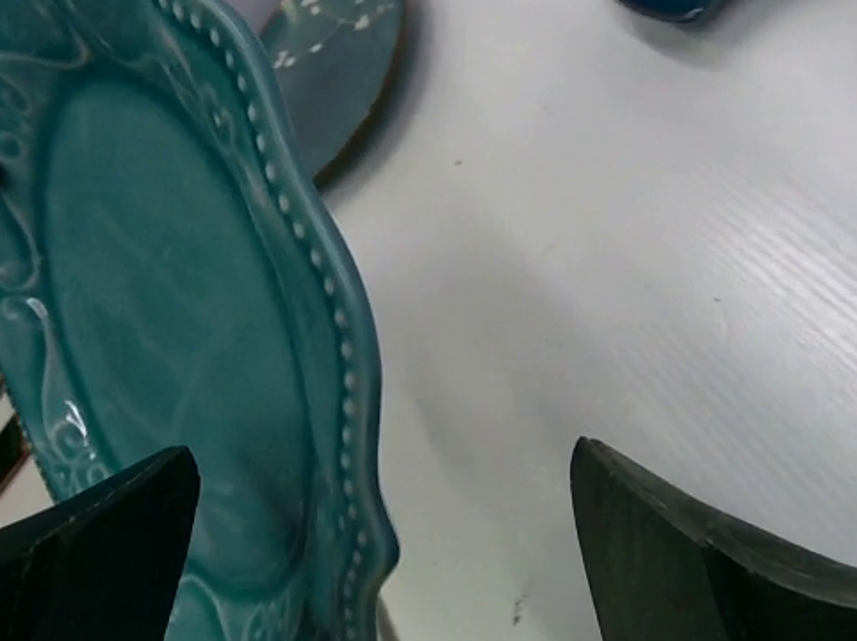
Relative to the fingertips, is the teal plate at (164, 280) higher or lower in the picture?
higher
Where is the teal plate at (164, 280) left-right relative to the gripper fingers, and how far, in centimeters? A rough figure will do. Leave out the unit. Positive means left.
+5
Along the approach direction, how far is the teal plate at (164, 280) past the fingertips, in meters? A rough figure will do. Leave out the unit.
0.05
